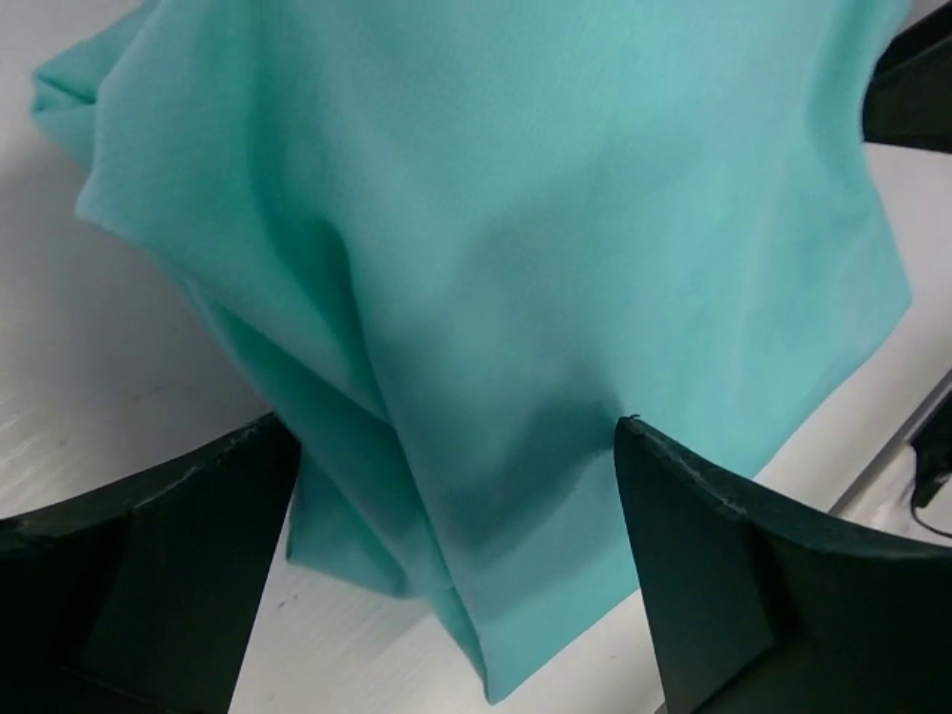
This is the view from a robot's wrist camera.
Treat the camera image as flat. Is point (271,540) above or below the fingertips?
below

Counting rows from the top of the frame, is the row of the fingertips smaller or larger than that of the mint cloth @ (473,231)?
larger

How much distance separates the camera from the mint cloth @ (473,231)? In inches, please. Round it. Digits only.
5

